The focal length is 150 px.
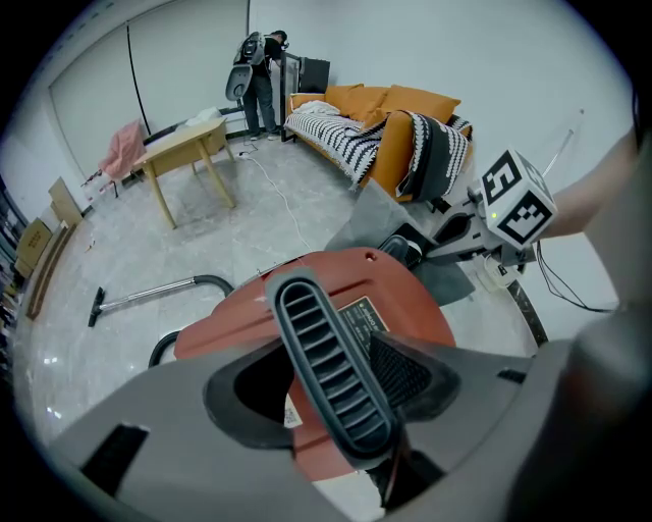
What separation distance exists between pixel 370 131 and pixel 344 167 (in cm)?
23.2

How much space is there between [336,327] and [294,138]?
7.329 ft

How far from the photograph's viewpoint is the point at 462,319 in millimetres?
561

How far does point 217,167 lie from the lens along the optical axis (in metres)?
1.187

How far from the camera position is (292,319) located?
7.7cm

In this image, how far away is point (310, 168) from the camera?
46.67 inches

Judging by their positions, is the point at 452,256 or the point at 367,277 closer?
the point at 367,277

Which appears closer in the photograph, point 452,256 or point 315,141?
point 452,256

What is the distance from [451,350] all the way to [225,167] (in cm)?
179.4

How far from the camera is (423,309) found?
0.113m

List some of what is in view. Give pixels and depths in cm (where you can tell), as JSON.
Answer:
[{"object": "sofa", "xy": [392, 107]}, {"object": "dark grey ribbed handle", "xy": [331, 372], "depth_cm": 6.7}]

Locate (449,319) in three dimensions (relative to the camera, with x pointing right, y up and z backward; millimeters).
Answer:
(540, -266, -560)

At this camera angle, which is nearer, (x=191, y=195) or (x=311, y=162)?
(x=191, y=195)

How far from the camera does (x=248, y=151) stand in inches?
55.89

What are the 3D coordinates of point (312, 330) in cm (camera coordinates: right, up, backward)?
(-0.9, -3.7, -7.6)

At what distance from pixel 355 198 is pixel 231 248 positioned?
0.793m

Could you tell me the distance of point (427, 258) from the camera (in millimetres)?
230

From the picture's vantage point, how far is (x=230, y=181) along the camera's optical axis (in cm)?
102.1
